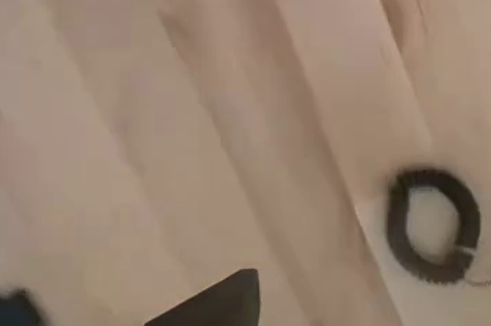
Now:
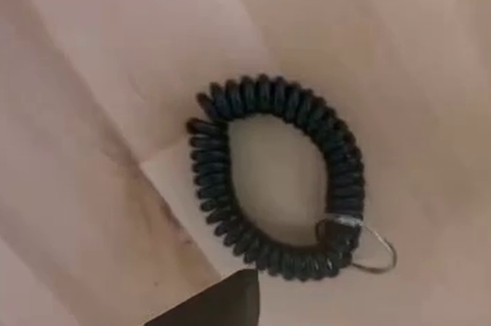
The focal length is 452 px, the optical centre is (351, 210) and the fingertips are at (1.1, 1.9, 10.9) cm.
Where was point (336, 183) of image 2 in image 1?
[464, 228]
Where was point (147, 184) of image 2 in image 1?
[355, 220]
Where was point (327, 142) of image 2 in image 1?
[462, 206]
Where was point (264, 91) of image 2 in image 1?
[431, 174]
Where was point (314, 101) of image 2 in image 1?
[457, 182]
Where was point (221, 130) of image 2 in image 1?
[405, 192]
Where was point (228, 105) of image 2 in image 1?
[411, 180]
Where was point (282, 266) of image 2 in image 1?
[424, 272]
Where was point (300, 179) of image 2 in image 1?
[442, 226]
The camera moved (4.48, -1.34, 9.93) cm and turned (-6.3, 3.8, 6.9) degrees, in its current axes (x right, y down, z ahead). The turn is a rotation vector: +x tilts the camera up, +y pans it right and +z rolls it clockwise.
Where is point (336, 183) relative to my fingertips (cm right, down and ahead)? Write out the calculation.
Match in image 1: (464, 228)
Lens distortion: small
Corrected for the turn = (464, 228) rotated by (6.3, -3.8, -6.9) degrees = (431, 167)
Parallax in x = 431 − 336 = 95 px
Pixels from centre = 431 − 351 = 80 px
Depth = (focal length × move right − pixels from centre × move ahead) ÷ parallax = (452 × 4.48 − 80 × 9.93) ÷ 95 = (2024.96 − 794.4) ÷ 95 = 1230.56 ÷ 95 = 13.0 cm
Right of the camera = (x − centre x) × depth ÷ focal length = (336 − 351) × 13.0 ÷ 452 = -0.4 cm
Down from the camera = (y − centre y) × depth ÷ focal length = (183 − 210) × 13.0 ÷ 452 = -0.8 cm
From the fingertips = (right, down, depth) − fingertips = (-0.4, -0.8, 13.0) − (1.1, 1.9, 10.9) = (-1.5, -2.7, 2.1) cm
Would the fingertips close on that exact spot? no
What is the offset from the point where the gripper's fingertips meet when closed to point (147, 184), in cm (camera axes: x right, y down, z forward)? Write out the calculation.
Match in image 1: (355, 220)
Lens distortion: small
Corrected for the turn = (355, 220) rotated by (6.3, -3.8, -6.9) degrees = (323, 172)
Parallax in x = 323 − 147 = 176 px
Pixels from centre = 323 − 351 = -28 px
Depth = (focal length × move right − pixels from centre × move ahead) ÷ parallax = (452 × 4.48 − (-28) × 9.93) ÷ 176 = (2024.96 − (-278.04)) ÷ 176 = 2303 ÷ 176 = 13.1 cm
Right of the camera = (x − centre x) × depth ÷ focal length = (147 − 351) × 13.1 ÷ 452 = -5.9 cm
Down from the camera = (y − centre y) × depth ÷ focal length = (184 − 210) × 13.1 ÷ 452 = -0.8 cm
From the fingertips = (right, down, depth) − fingertips = (-5.9, -0.8, 13.1) − (1.1, 1.9, 10.9) = (-7.0, -2.7, 2.2) cm
Would the fingertips close on that exact spot? no
